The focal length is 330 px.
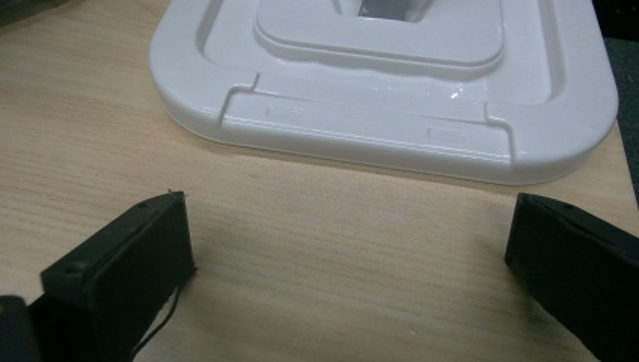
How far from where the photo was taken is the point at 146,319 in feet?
0.218

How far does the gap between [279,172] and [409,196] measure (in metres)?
0.043

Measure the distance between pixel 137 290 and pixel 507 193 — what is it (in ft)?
0.350

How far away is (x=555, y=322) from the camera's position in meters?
0.088

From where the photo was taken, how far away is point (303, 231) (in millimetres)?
100

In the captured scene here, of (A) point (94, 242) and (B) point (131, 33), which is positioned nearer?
(A) point (94, 242)

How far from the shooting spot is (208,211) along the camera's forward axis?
103 millimetres

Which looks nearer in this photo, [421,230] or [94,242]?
[94,242]

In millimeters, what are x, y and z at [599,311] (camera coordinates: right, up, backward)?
(52, -24, -60)

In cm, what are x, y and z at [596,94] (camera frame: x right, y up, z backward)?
(9.3, 2.9, -10.9)

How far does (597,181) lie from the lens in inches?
4.24

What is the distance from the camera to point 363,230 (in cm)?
10.1

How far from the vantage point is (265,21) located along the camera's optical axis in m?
0.126

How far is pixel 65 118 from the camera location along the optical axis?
121mm

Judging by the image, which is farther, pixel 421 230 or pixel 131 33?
pixel 131 33

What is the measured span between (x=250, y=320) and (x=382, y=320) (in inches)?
1.40

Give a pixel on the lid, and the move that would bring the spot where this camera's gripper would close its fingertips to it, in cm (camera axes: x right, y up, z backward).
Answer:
(377, 113), offset (1.0, 2.9, 0.4)
